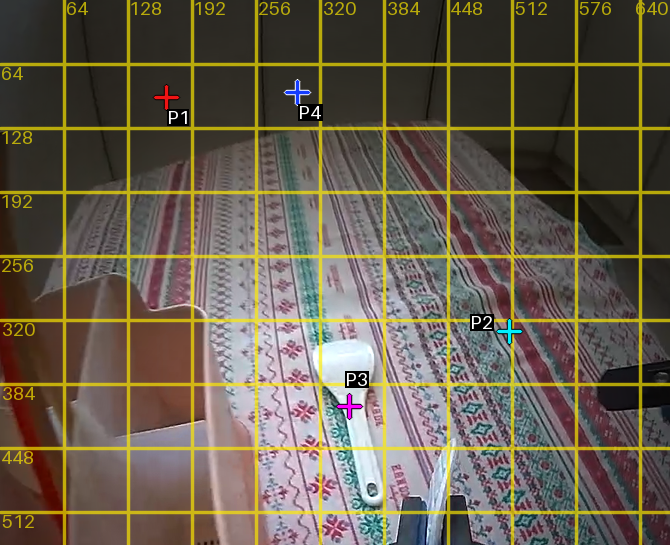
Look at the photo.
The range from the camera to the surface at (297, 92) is 1.03 metres.
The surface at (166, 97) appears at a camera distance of 0.97 metres.
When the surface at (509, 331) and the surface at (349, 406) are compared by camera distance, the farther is the surface at (509, 331).
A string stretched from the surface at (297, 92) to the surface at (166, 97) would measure 0.30 metres.
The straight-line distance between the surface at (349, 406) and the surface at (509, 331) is 0.15 metres.
